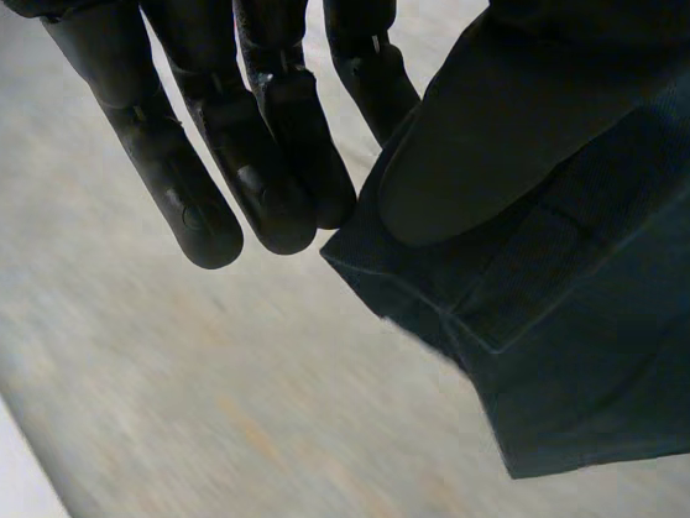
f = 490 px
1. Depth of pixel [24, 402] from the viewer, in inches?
Maybe 25.6 in.
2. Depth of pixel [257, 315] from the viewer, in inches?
Maybe 23.8 in.
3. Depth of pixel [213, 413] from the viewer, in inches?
Maybe 22.5 in.
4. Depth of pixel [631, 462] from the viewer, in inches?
Maybe 17.5 in.
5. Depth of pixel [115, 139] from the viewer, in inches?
Maybe 30.9 in.
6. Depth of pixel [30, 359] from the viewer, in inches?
Maybe 26.6 in.
